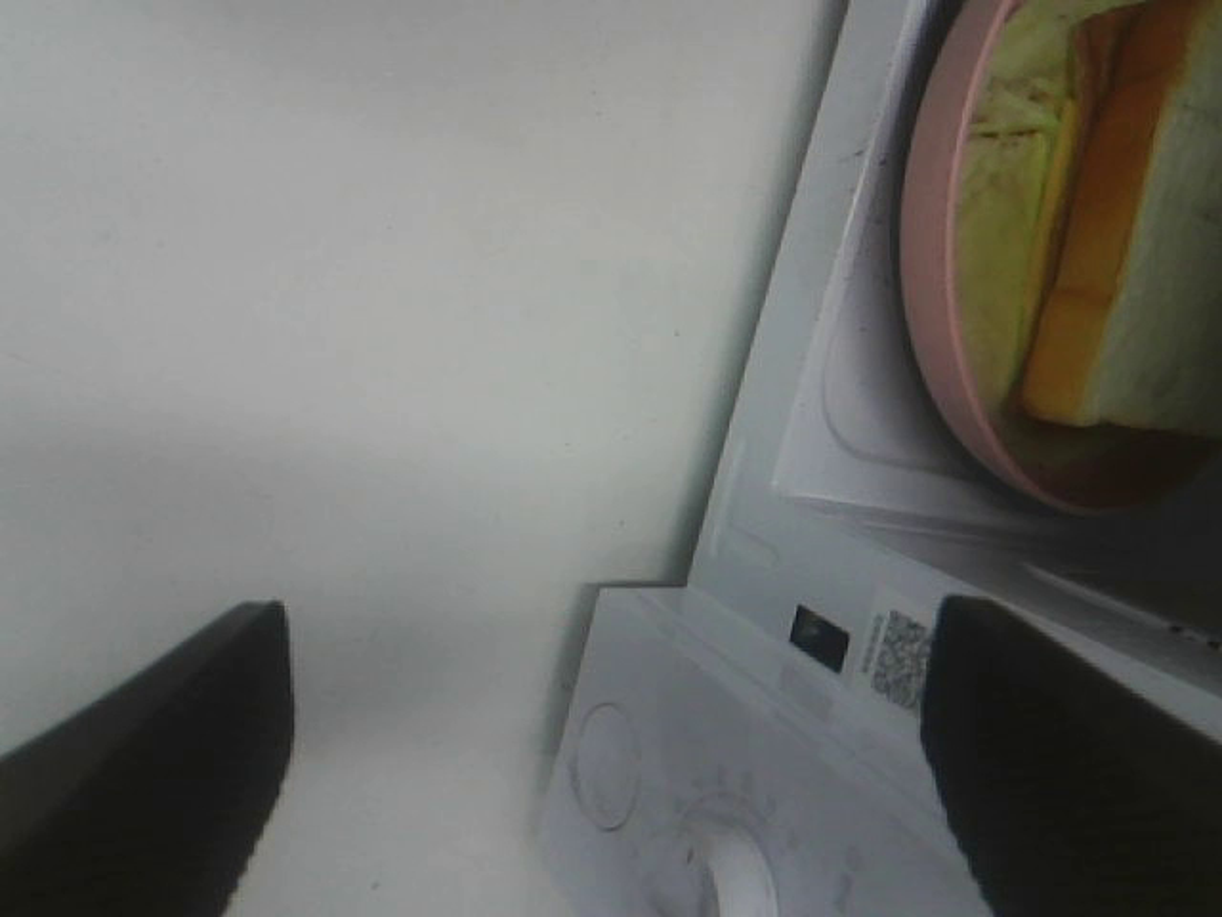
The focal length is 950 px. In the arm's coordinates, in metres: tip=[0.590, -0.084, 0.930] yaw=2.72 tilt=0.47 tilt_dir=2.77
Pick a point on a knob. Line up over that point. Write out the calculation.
Knob: pixel (736, 877)
Where the gripper would land: (307, 339)
Error right in the image ≈ 0.063 m
Error up in the image ≈ -0.110 m
Image right, in the arm's axes = (cos(yaw), sin(yaw)) = (cos(2.72), sin(2.72)) = (-0.912, 0.409)
Image up, in the arm's axes = (-sin(yaw), cos(yaw)) = (-0.409, -0.912)
Move = error right × image right + error up × image up = 0.063 × (-0.912, 0.409) + (-0.110) × (-0.409, -0.912) = (-0.012, 0.126) m
New position = tip + move = (0.590, -0.084) + (-0.012, 0.126) = (0.578, 0.042) m
Distance to move = √((-0.012)² + 0.126²) = 0.127 m
Lined up to begin with (within 0.02 m)? 0.127 ≥ 0.02, so no
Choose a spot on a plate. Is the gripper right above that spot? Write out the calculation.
Plate: pixel (930, 287)
Where the gripper would land: (307, 339)
Error right in the image ≈ 0.164 m
Error up in the image ≈ 0.014 m
Image right, in the arm's axes = (cos(yaw), sin(yaw)) = (cos(2.72), sin(2.72)) = (-0.912, 0.409)
Image up, in the arm's axes = (-sin(yaw), cos(yaw)) = (-0.409, -0.912)
Move = error right × image right + error up × image up = 0.164 × (-0.912, 0.409) + 0.014 × (-0.409, -0.912) = (-0.155, 0.054) m
New position = tip + move = (0.590, -0.084) + (-0.155, 0.054) = (0.435, -0.030) m
Distance to move = √((-0.155)² + 0.054²) = 0.164 m
Lined up (within 0.02 m)? 0.164 ≥ 0.02, so no
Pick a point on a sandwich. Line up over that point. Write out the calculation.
Sandwich: pixel (1098, 230)
Where the gripper would land: (307, 339)
Error right in the image ≈ 0.214 m
Error up in the image ≈ 0.029 m
Image right, in the arm's axes = (cos(yaw), sin(yaw)) = (cos(2.72), sin(2.72)) = (-0.912, 0.409)
Image up, in the arm's axes = (-sin(yaw), cos(yaw)) = (-0.409, -0.912)
Move = error right × image right + error up × image up = 0.214 × (-0.912, 0.409) + 0.029 × (-0.409, -0.912) = (-0.207, 0.061) m
New position = tip + move = (0.590, -0.084) + (-0.207, 0.061) = (0.383, -0.023) m
Distance to move = √((-0.207)² + 0.061²) = 0.216 m
Lined up to begin with (within 0.02 m)? 0.216 ≥ 0.02, so no
